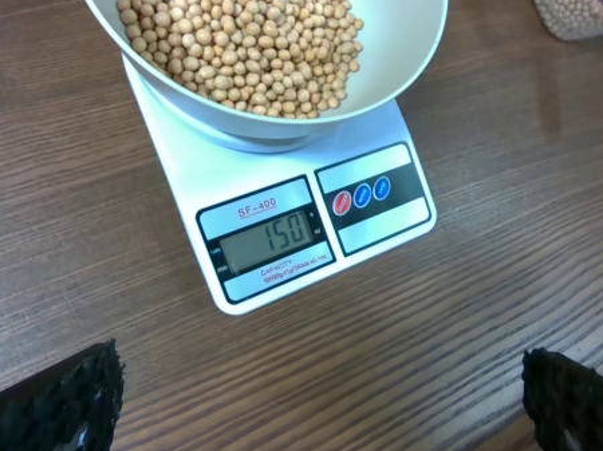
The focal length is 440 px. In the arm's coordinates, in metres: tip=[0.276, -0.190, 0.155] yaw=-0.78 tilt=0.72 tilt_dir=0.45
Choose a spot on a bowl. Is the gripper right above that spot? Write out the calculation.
Bowl: at (399, 2)
Going straight down, the gripper lands at: (250, 333)
Offset right in the picture ≈ 0.065 m
Offset up in the picture ≈ 0.180 m
Picture right, in the arm's axes = (cos(yaw), sin(yaw)) = (cos(-0.78), sin(-0.78)) = (0.711, -0.703)
Picture up, in the arm's axes = (-sin(yaw), cos(yaw)) = (0.703, 0.711)
Move = offset right × picture right + offset up × picture up = 0.065 × (0.711, -0.703) + 0.180 × (0.703, 0.711) = (0.173, 0.082) m
New position = tip + move = (0.276, -0.190) + (0.173, 0.082) = (0.449, -0.108) m
Length of the move = √(0.173² + 0.082²) = 0.191 m
Lined up (within 0.02 m)? 0.191 ≥ 0.02, so no
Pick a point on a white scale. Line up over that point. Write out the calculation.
White scale: at (295, 213)
Going straight down, the gripper lands at: (250, 333)
Offset right in the picture ≈ 0.020 m
Offset up in the picture ≈ 0.069 m
Picture right, in the arm's axes = (cos(yaw), sin(yaw)) = (cos(-0.78), sin(-0.78)) = (0.711, -0.703)
Picture up, in the arm's axes = (-sin(yaw), cos(yaw)) = (0.703, 0.711)
Move = offset right × picture right + offset up × picture up = 0.020 × (0.711, -0.703) + 0.069 × (0.703, 0.711) = (0.063, 0.035) m
New position = tip + move = (0.276, -0.190) + (0.063, 0.035) = (0.339, -0.155) m
Length of the move = √(0.063² + 0.035²) = 0.072 m
Lined up to begin with (within 0.02 m)? 0.072 ≥ 0.02, so no
